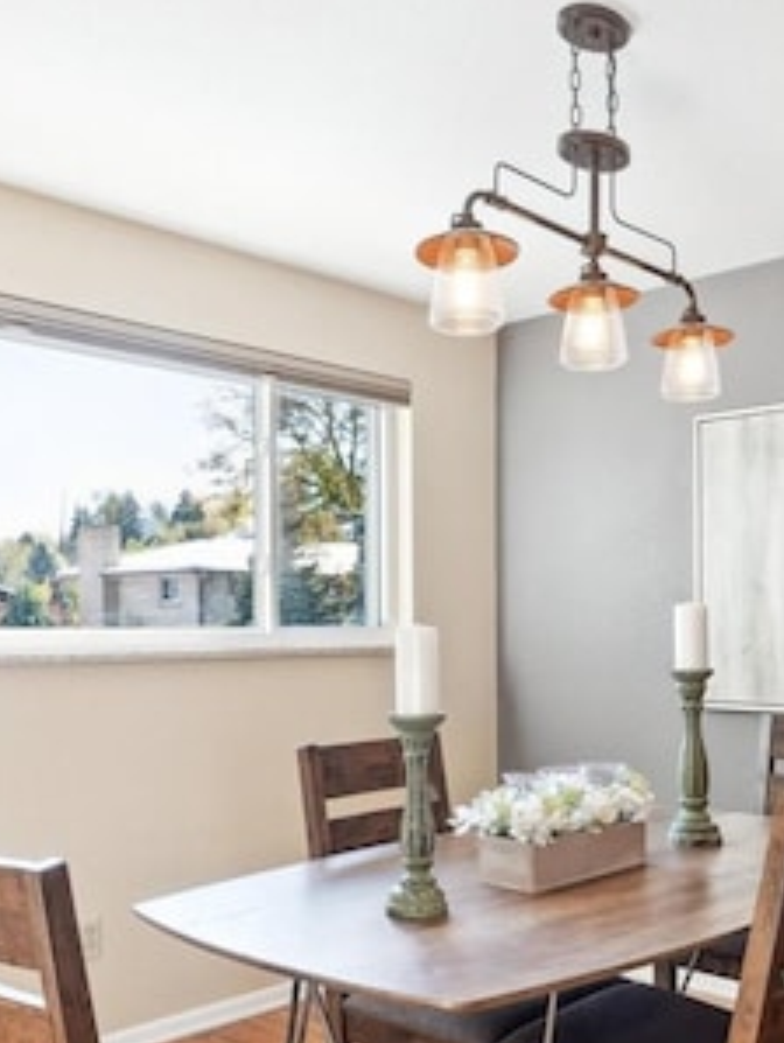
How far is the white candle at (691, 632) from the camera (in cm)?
246.3
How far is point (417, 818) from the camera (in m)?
1.821
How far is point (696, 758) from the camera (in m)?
2.434
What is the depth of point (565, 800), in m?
2.061
